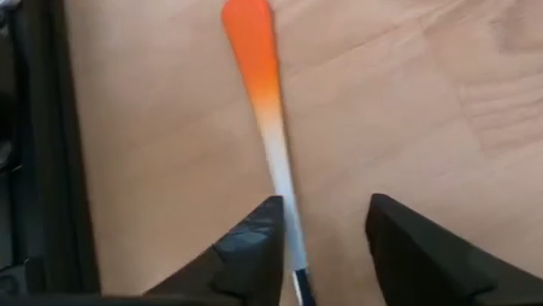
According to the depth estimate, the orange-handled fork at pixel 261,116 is 11.9 cm from the camera.
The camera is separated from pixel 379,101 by 10.8 cm.
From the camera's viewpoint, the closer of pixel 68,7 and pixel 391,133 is pixel 391,133.
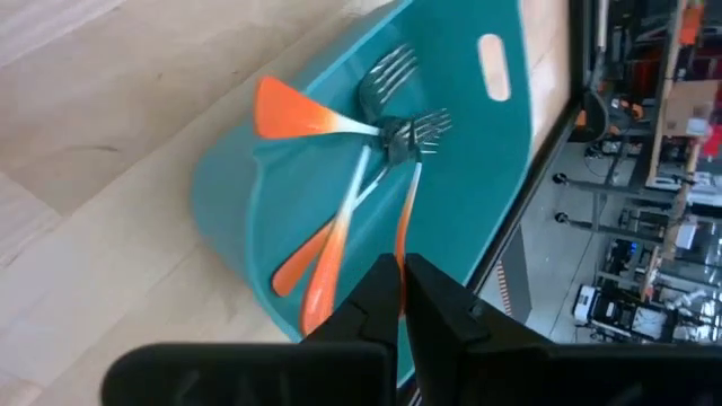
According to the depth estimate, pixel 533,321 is 375.4 cm from the camera.
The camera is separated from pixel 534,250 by 334.0 cm.
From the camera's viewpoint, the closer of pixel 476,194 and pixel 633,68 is pixel 476,194.
